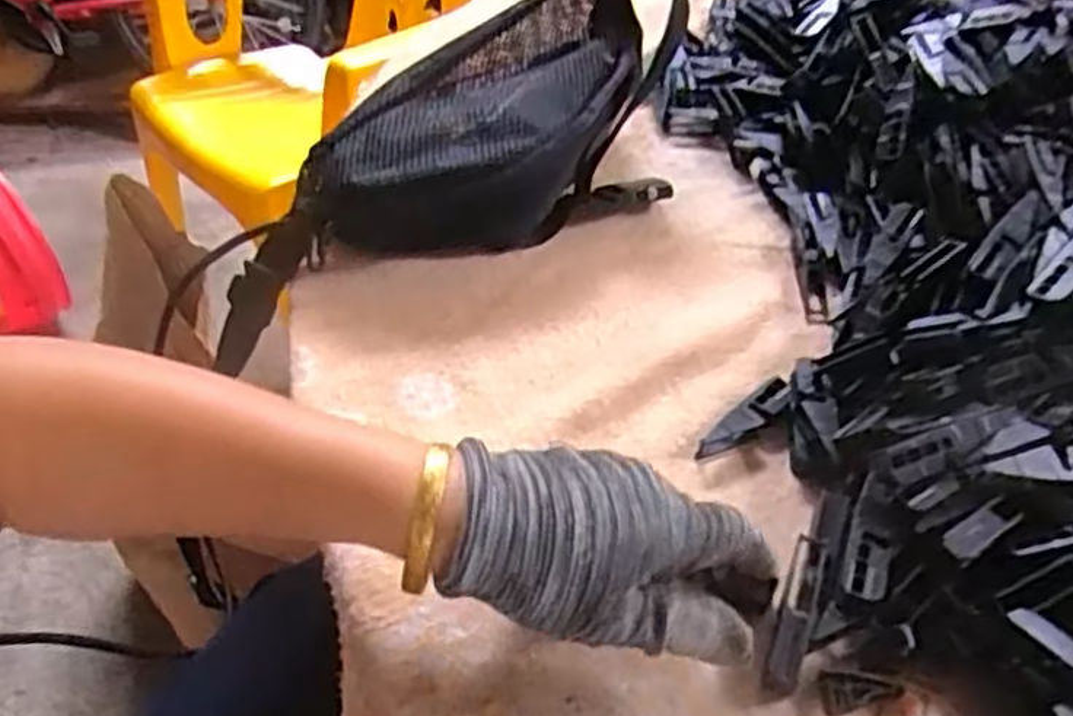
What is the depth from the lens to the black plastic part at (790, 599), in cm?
36.4
